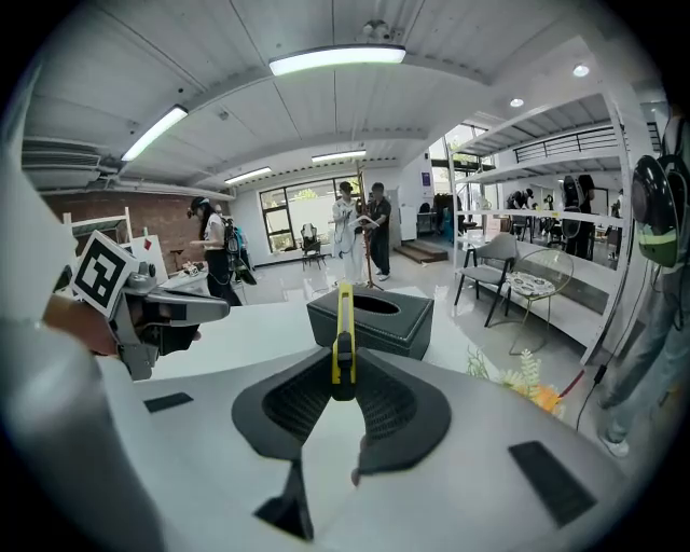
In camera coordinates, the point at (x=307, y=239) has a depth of 4.8 metres.
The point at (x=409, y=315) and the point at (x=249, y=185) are 6.0 metres apart.
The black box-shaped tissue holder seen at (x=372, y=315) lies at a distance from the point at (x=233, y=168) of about 4.4 metres.
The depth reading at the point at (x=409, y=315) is 0.2 metres.
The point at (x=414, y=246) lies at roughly 4.1 metres from the camera.
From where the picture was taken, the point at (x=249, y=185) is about 4.4 metres away.
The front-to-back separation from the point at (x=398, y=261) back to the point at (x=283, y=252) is 1.5 metres.
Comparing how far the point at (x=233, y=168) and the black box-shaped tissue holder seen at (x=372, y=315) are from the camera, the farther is the point at (x=233, y=168).
